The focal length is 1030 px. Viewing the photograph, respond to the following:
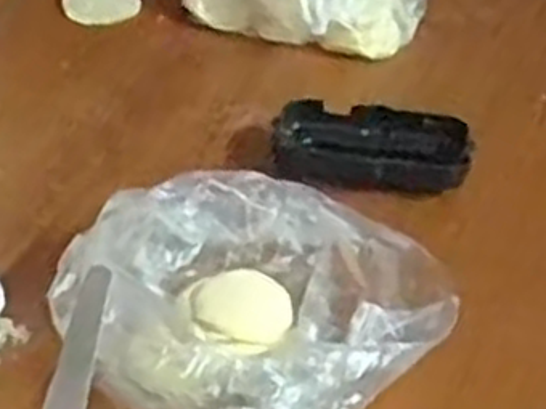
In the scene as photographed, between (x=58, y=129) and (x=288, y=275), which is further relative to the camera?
(x=58, y=129)

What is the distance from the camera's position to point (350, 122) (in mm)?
602

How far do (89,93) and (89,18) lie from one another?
96mm

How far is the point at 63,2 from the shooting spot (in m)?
0.739

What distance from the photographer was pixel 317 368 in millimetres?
429

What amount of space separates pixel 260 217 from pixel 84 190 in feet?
0.366

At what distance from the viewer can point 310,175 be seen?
1.929ft

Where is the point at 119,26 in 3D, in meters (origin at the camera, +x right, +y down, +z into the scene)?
(-0.107, -0.124, 0.718)

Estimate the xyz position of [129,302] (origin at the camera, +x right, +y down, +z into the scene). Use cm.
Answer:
(-6.4, 4.4, 45.5)

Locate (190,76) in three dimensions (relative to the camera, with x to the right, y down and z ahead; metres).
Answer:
(-0.054, -0.084, 0.676)

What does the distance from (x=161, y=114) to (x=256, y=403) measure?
0.266m

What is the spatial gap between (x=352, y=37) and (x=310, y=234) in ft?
0.672

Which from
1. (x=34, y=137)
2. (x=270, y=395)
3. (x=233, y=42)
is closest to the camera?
(x=270, y=395)

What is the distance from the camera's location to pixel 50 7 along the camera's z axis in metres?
0.735

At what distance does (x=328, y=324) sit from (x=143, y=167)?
0.558ft

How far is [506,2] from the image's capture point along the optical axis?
76.9 centimetres

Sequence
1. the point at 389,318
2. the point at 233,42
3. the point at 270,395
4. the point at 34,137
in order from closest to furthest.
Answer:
1. the point at 270,395
2. the point at 389,318
3. the point at 34,137
4. the point at 233,42

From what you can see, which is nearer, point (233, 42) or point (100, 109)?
point (100, 109)

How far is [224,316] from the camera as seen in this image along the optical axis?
1.563 ft

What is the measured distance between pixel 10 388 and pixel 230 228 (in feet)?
0.452

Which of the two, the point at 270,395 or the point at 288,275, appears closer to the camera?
the point at 270,395

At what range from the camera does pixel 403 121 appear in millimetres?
601

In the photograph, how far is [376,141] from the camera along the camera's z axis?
1.954ft
